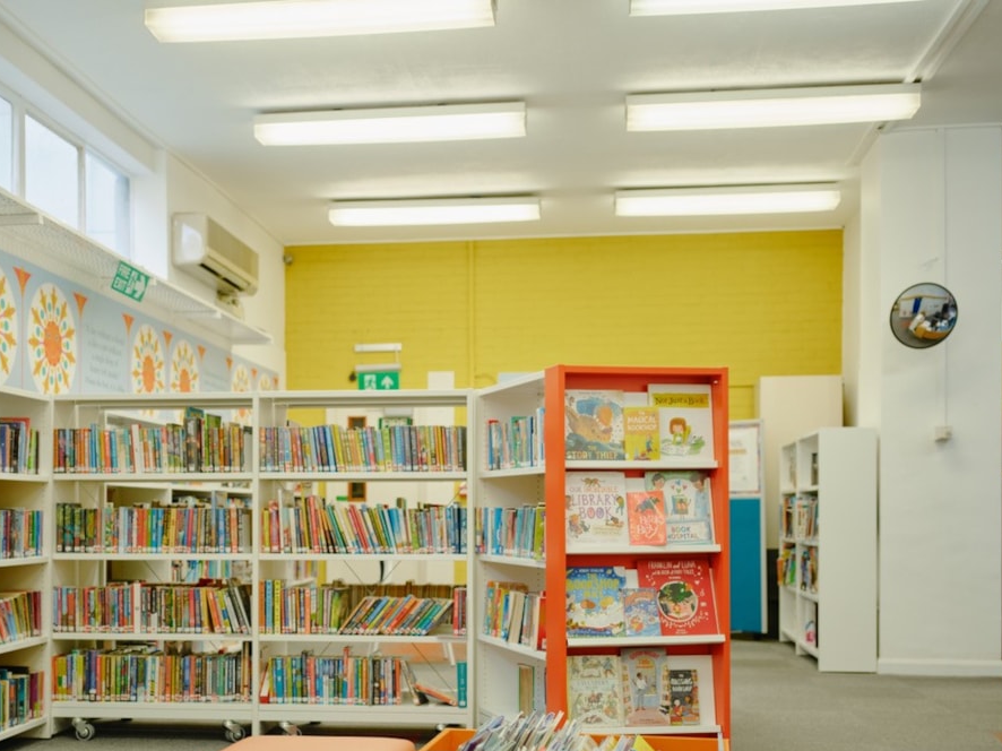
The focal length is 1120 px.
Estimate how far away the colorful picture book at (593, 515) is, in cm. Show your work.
Opposite edges: (596, 471), (596, 548)
Physical span: about 31.6 cm
Span in pixels = 548 - 471 = 77 px
Distance = focal length * physical span / span in pixels = 1120 * 31.6 / 77 = 459.6 cm
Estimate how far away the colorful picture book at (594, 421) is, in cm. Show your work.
Opposite edges: (594, 390), (594, 460)
Physical span: about 28.8 cm
Span in pixels = 460 - 390 = 70 px
Distance = focal length * physical span / span in pixels = 1120 * 28.8 / 70 = 460.8 cm
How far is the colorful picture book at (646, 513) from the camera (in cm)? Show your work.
Opposite edges: (643, 489), (647, 546)
Physical span: about 23.4 cm
Span in pixels = sqrt((647 - 643)^2 + (546 - 489)^2) = 57 px
Distance = focal length * physical span / span in pixels = 1120 * 23.4 / 57 = 459.8 cm
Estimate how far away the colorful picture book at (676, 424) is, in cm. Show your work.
Opposite edges: (680, 383), (680, 458)
Physical span: about 31.1 cm
Span in pixels = 458 - 383 = 75 px
Distance = focal length * physical span / span in pixels = 1120 * 31.1 / 75 = 464.4 cm
